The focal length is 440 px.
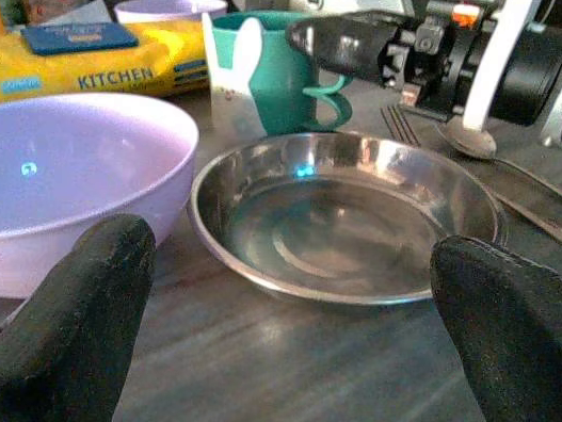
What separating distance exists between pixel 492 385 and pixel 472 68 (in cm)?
17.0

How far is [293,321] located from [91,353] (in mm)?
131

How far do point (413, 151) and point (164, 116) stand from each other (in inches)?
5.86

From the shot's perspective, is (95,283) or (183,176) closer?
(95,283)

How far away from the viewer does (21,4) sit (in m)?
0.472

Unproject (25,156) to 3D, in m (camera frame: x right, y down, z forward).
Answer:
(-0.135, -0.029, 0.223)

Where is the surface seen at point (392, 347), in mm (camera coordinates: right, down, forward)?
(46, 56, 179)

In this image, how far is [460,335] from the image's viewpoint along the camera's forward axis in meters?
0.090

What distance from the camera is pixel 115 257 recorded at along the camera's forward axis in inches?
3.05

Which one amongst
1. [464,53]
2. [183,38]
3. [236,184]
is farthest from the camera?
[183,38]

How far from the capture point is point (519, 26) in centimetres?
19.2

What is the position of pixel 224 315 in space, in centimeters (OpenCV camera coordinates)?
(-2.5, 4.7, 19.1)

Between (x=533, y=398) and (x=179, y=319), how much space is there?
0.484 ft

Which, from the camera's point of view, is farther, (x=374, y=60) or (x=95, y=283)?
(x=374, y=60)

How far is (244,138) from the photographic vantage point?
301 mm

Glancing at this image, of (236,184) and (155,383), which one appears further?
(236,184)

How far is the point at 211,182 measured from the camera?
23.9 centimetres

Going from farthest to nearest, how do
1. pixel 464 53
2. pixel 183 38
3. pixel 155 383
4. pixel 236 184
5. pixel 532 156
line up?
pixel 183 38, pixel 532 156, pixel 236 184, pixel 464 53, pixel 155 383

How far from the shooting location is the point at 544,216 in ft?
0.859

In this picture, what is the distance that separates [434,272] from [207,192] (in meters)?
0.154

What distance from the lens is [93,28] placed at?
39.3cm

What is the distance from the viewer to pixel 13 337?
0.058 m
